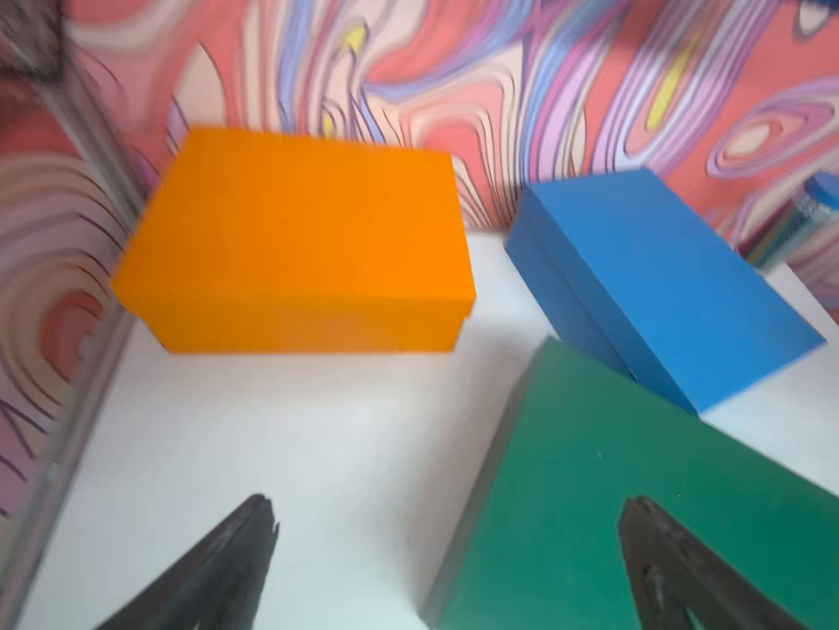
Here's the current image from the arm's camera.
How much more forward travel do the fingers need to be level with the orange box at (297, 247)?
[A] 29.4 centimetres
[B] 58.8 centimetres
[A]

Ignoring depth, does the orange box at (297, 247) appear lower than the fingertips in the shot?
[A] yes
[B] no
[B]

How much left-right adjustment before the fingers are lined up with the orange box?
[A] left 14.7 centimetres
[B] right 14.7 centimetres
[A]

